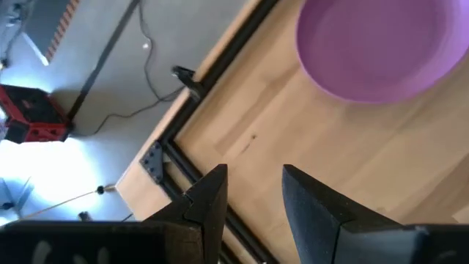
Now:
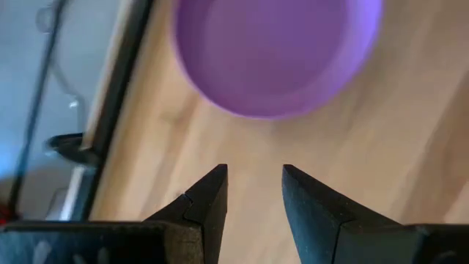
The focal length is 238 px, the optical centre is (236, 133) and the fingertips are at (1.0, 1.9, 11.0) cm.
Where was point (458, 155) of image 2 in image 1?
out of view
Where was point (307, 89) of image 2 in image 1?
[388, 86]
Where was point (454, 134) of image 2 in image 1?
out of view
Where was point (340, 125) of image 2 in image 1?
[401, 120]
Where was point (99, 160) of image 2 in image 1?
[204, 92]
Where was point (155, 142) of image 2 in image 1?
[249, 94]
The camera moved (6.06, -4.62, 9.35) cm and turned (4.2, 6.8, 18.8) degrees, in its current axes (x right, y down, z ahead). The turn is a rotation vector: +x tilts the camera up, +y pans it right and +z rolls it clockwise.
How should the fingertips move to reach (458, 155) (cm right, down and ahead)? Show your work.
Same point in image 1: out of view, so can't triangulate
Depth ~ 20.9 cm
Right of the camera ~ 19.8 cm
Down from the camera ~ 1.9 cm
From the fingertips = (right, down, depth) - fingertips = (19.8, 1.9, 20.9) - (1.0, 1.9, 11.0) = (18.8, 0.0, 9.9) cm
Between the fingers? no
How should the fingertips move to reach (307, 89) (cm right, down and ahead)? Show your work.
Same point in image 1: (388, 86)
Lens distortion: small
Without the rotation = (388, 86) rotated by (-4.2, -6.8, -18.8) degrees = (331, 68)
Disparity in x = 331 - 307 = 24 px
Pixels from centre = 331 - 236 = 95 px
Depth = (focal length * move right - pixels from centre * move ahead) / disparity = (238 * 6.06 - 95 * 9.35) / 24 = (1442.28 - 888.25) / 24 = 554.03 / 24 = 23.1 cm
Right of the camera = (x - centre x) * depth / focal length = (307 - 236) * 23.1 / 238 = 6.9 cm
Down from the camera = (y - centre y) * depth / focal length = (89 - 133) * 23.1 / 238 = -4.3 cm
From the fingertips = (right, down, depth) - fingertips = (6.9, -4.3, 23.1) - (1.0, 1.9, 11.0) = (5.9, -6.2, 12.1) cm
Between the fingers? no
